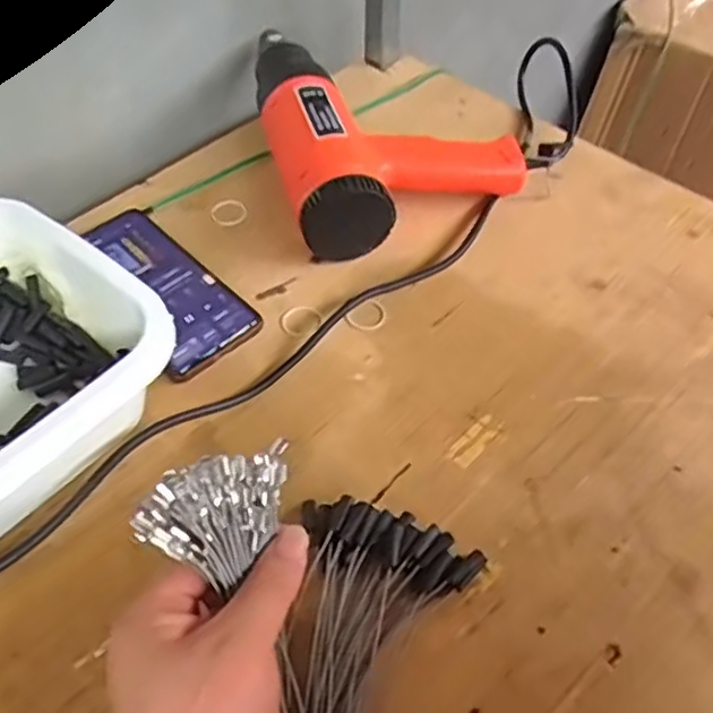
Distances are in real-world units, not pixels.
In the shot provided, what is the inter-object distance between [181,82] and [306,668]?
0.545 m

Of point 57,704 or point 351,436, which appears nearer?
point 57,704

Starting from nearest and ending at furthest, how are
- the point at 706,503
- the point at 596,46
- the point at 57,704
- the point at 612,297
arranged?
the point at 57,704 < the point at 706,503 < the point at 612,297 < the point at 596,46

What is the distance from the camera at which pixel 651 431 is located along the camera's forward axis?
0.472 meters

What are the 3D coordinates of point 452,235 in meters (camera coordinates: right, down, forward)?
(0.076, -0.096, 0.595)

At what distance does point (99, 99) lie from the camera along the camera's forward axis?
2.096 feet

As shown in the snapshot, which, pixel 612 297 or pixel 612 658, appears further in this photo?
pixel 612 297

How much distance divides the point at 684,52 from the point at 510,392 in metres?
1.070

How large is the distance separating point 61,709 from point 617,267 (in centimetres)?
46.9

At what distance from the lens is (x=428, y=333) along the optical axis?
52.9cm

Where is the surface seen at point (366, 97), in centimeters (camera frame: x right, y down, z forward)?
(1.0, -25.9, 74.6)

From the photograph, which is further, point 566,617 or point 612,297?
point 612,297

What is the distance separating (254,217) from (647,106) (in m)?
1.011

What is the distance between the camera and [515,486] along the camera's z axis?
45.2 cm

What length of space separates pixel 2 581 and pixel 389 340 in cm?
28.3

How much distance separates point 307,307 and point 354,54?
1.233 feet

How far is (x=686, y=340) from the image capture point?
1.731 feet

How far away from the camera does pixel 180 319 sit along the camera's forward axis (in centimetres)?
52.9

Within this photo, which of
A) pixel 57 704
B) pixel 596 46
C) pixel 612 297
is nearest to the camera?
pixel 57 704

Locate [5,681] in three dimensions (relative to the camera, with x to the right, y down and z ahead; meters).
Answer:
(-0.180, 0.167, 0.381)

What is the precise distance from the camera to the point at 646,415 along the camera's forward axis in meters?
0.478

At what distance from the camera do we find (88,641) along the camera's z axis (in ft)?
1.300

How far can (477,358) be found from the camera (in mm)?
510
